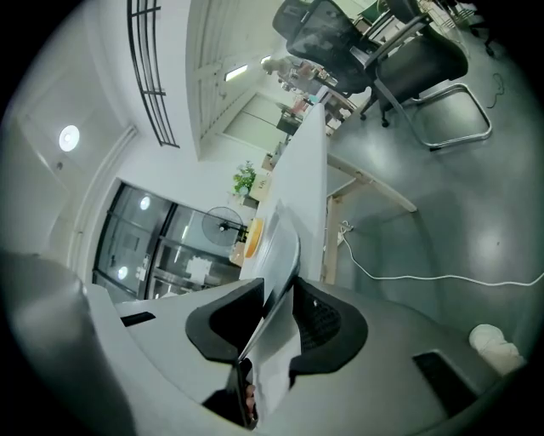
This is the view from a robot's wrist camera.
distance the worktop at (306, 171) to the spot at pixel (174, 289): 3.56m
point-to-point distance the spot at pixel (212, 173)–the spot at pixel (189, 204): 0.94m
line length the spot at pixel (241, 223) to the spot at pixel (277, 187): 2.64m
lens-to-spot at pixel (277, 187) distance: 0.42m
